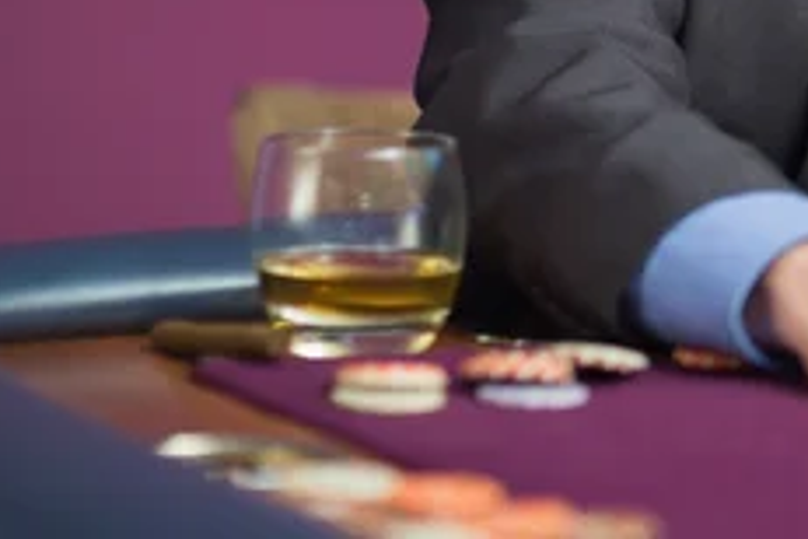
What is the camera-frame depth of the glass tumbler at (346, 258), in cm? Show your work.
Edges: (358, 129), (358, 355)
Physical size parallel to the image plane ≈ 7.8 cm
Size in the image = 355 - 129 = 226 px
Focal length ≈ 5290 px
Depth = focal length * physical size / size in the image = 5290 * 7.8 / 226 = 182.6 cm
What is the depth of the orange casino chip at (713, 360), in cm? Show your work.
Edges: (670, 358), (745, 365)
Physical size parallel to the image plane ≈ 2.6 cm
Size in the image = sqrt((745 - 670)^2 + (365 - 358)^2) = 75 px
Depth = focal length * physical size / size in the image = 5290 * 2.6 / 75 = 183.4 cm
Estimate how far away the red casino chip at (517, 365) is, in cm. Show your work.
Edges: (458, 367), (576, 369)
Physical size parallel to the image plane ≈ 4.0 cm
Size in the image = sqrt((576 - 458)^2 + (369 - 367)^2) = 118 px
Depth = focal length * physical size / size in the image = 5290 * 4.0 / 118 = 179.3 cm
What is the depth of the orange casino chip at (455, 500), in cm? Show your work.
Edges: (390, 492), (508, 502)
Physical size parallel to the image plane ≈ 3.5 cm
Size in the image = sqrt((508 - 390)^2 + (502 - 492)^2) = 118 px
Depth = focal length * physical size / size in the image = 5290 * 3.5 / 118 = 156.9 cm
